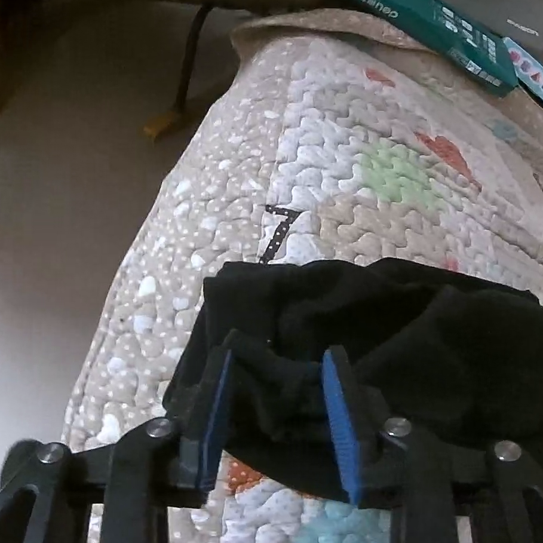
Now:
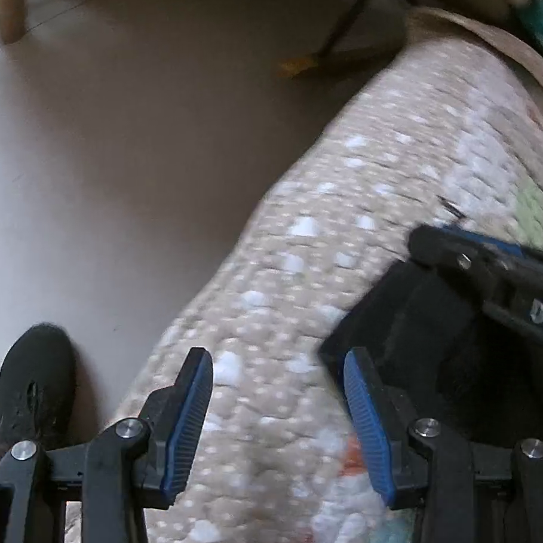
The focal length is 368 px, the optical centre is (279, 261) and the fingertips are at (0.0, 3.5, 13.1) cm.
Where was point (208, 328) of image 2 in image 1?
[90, 400]
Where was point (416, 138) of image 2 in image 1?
[236, 159]
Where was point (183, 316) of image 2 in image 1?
[73, 396]
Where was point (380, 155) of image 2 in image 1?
[203, 190]
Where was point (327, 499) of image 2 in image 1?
[227, 518]
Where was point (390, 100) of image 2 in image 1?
[213, 131]
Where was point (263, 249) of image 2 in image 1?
[117, 319]
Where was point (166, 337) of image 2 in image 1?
[67, 418]
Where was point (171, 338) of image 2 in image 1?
[69, 417]
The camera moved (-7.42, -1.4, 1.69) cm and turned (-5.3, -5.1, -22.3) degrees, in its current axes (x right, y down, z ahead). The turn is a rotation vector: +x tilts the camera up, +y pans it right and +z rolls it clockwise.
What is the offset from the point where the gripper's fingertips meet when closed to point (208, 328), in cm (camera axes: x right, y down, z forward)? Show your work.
In image 1: (90, 400)
Lens distortion: too large to triangulate
Estimated depth ≈ 17.4 cm
Right of the camera = (x − centre x) × depth / focal length = (208 − 279) × 17.4 / 368 = -3.4 cm
Down from the camera = (y − centre y) × depth / focal length = (328 − 261) × 17.4 / 368 = 3.2 cm
Offset = (right, down, depth) − fingertips = (-3.4, 3.2, 17.4) − (0.0, 3.5, 13.1) = (-3.4, -0.3, 4.3) cm
Would the fingertips close on that exact spot? no
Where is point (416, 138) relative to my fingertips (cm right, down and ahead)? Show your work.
In image 1: (236, 159)
Lens distortion: too large to triangulate
Estimated depth ≈ 24.9 cm
Right of the camera ≈ 10.2 cm
Down from the camera ≈ -9.1 cm
Offset = (right, down, depth) − fingertips = (10.2, -9.1, 24.9) − (0.0, 3.5, 13.1) = (10.2, -12.6, 11.8) cm
Would the fingertips close on that exact spot? no
